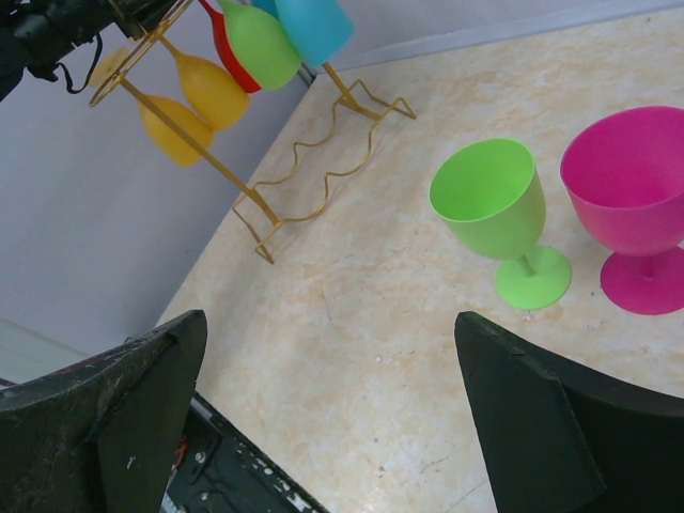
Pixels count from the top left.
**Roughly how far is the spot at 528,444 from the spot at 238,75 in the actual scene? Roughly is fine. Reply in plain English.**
Straight line: 67 centimeters.

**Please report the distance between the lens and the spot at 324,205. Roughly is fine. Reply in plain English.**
It's about 70 centimeters away.

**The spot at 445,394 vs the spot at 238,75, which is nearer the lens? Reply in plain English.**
The spot at 445,394 is closest.

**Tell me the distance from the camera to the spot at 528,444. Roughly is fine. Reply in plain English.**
That's 9 centimeters.

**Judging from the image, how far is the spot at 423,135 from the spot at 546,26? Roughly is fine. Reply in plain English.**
Best guess: 24 centimeters.

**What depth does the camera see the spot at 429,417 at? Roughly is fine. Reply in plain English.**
Around 42 centimeters.

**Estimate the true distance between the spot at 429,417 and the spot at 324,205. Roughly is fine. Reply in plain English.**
Just about 39 centimeters.

